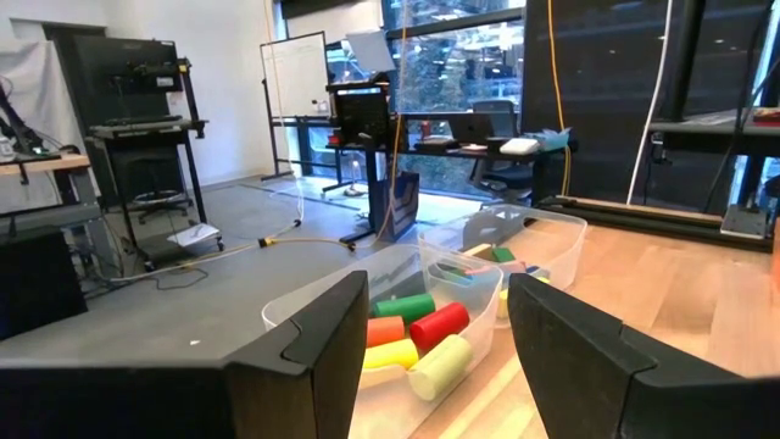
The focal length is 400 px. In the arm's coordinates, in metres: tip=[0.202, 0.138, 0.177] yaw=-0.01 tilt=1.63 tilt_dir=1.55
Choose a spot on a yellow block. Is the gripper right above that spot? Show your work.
Yellow block: pixel (396, 353)
Where the gripper would land: below the picture
Offset right in the picture ≈ -0.016 m
Offset up in the picture ≈ 0.200 m
Picture right, in the arm's axes = (cos(yaw), sin(yaw)) = (cos(-0.01), sin(-0.01)) = (1.000, -0.010)
Picture up, in the arm's axes = (-sin(yaw), cos(yaw)) = (0.010, 1.000)
Move = offset right × picture right + offset up × picture up = -0.016 × (1.000, -0.010) + 0.200 × (0.010, 1.000) = (-0.014, 0.200) m
New position = tip + move = (0.202, 0.138) + (-0.014, 0.200) = (0.188, 0.338) m
Distance to move = √((-0.014)² + 0.200²) = 0.200 m
Lined up (within 0.02 m)? 0.200 ≥ 0.02, so no
